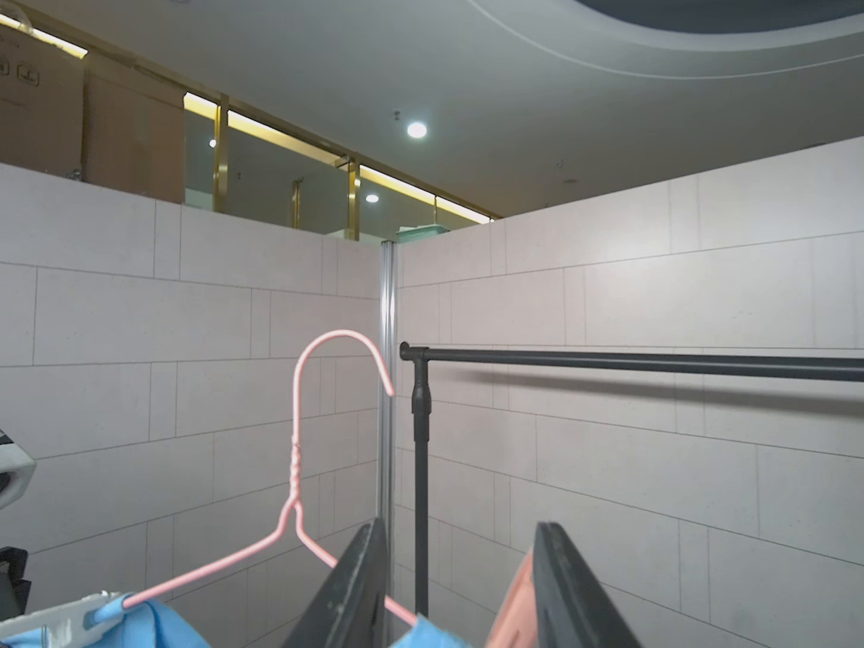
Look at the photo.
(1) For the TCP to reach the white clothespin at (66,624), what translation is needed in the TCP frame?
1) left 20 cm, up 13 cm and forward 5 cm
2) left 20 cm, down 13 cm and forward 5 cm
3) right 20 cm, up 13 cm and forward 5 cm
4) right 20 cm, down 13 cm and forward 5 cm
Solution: 2
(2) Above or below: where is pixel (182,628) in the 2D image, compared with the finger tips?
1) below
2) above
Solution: 1
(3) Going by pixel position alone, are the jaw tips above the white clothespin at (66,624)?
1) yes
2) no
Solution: 1
